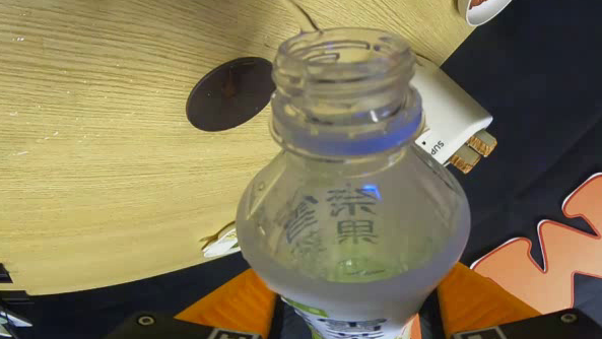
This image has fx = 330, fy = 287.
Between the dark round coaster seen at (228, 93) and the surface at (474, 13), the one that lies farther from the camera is the surface at (474, 13).
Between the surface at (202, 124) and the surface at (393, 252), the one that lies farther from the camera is the surface at (202, 124).
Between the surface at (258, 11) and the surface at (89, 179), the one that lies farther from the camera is the surface at (89, 179).
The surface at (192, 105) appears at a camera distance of 27.8 cm.
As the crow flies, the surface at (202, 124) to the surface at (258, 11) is 13.6 cm.
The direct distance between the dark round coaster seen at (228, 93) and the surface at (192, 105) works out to 3.7 cm.
